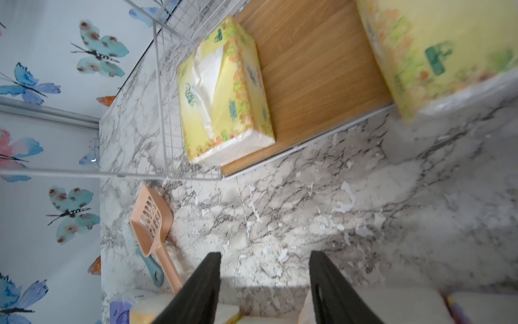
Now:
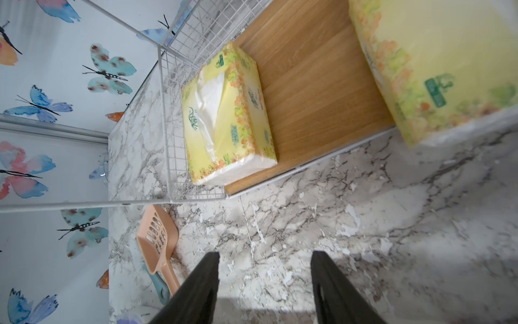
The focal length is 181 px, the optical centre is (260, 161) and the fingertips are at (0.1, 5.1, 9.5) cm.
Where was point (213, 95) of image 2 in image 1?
[211, 70]
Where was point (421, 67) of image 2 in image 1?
[422, 35]
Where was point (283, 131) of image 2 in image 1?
[281, 110]
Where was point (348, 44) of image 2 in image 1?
[349, 21]
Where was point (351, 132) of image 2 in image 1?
[349, 110]
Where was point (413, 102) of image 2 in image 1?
[413, 71]
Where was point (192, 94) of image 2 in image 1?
[189, 70]
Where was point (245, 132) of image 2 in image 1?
[243, 107]
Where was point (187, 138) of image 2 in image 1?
[184, 115]
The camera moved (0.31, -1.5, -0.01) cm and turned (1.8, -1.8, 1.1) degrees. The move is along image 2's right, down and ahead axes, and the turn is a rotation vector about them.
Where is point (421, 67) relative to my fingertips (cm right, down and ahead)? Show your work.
Same point in image 1: (422, 35)
Lens distortion: small
Without the rotation = (422, 35) rotated by (-1.8, 1.8, -1.1) degrees = (426, 37)
Shift in y = 37 - 67 = -30 px
Pixels from centre = 37 - 161 = -124 px
Depth = (focal length * move down - pixels from centre * move ahead) / shift = (181 * (-1.5) - (-124) * (-0.01)) / (-30) = (-271.5 - 1.24) / (-30) = -272.74 / (-30) = 9.1 cm
Right of the camera: about 8.1 cm
Down from the camera: about -4.4 cm
From the fingertips = (right, down, depth) - fingertips = (8.1, -4.4, 9.1) - (0.1, 5.1, 9.5) = (8.0, -9.5, -0.4) cm
If I closed now, would that point be between the fingertips? no
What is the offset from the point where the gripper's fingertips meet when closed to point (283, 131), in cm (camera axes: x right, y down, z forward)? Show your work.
Same point in image 1: (281, 110)
Lens distortion: small, but non-square pixels can throw off triangulation
Estimated depth: about 19.5 cm
Right of the camera: about 2.5 cm
Down from the camera: about -3.0 cm
From the fingertips = (right, down, depth) - fingertips = (2.5, -3.0, 19.5) - (0.1, 5.1, 9.5) = (2.4, -8.1, 10.0) cm
If I closed now, would that point be between the fingertips? no
